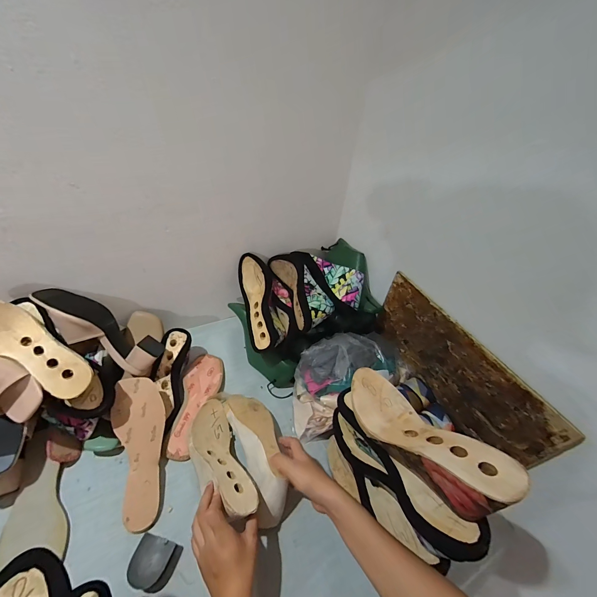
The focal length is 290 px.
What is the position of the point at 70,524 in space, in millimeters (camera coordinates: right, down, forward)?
(-362, 358, 454)

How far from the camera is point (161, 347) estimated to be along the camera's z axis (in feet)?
2.001

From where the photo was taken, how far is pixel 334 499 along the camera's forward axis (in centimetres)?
38.2

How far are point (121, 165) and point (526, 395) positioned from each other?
0.742m

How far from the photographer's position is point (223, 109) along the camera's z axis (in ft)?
1.838

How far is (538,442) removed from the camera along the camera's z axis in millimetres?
421

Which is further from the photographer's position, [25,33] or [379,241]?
[379,241]

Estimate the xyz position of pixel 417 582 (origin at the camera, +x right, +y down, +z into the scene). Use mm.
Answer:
(130, 311, 313)

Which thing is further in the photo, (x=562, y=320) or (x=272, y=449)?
(x=272, y=449)

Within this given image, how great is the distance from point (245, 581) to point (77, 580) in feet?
0.828

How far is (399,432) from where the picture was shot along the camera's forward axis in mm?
372

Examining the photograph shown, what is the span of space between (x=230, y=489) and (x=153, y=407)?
22.3 centimetres

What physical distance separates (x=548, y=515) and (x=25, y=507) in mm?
827

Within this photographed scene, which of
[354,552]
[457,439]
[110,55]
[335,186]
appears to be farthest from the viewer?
[335,186]

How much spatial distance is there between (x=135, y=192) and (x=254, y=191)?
249mm

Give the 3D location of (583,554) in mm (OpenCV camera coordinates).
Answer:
(408, 367, 411)

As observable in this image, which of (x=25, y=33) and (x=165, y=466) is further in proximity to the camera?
(x=165, y=466)

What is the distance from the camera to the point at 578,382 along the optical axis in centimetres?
37.6

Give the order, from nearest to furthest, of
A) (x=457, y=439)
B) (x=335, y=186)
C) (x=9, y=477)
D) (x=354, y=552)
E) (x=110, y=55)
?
1. (x=457, y=439)
2. (x=354, y=552)
3. (x=110, y=55)
4. (x=9, y=477)
5. (x=335, y=186)

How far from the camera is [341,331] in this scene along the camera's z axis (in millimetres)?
686

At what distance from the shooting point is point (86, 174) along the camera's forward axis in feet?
1.547

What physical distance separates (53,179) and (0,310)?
0.733 feet

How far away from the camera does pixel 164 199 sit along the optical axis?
56.1cm
